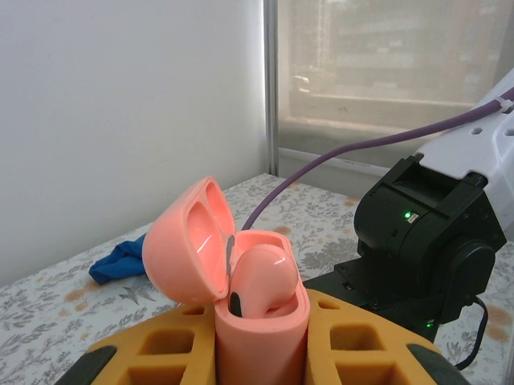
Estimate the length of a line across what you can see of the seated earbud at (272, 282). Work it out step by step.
Actual size ≈ 1.5 cm
Endpoints: (231, 277), (296, 286)
Apparent size = √((296 − 231)² + (286 − 277)²) = 66 px
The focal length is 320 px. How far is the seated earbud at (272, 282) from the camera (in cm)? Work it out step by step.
Depth = focal length × actual size ÷ apparent size = 320 × 1.5 ÷ 66 = 7.3 cm
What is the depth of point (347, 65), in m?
0.859
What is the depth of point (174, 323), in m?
0.074
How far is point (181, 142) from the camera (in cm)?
83.6
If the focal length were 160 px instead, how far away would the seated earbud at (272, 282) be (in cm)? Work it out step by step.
Depth = focal length × actual size ÷ apparent size = 160 × 1.5 ÷ 66 = 3.6 cm
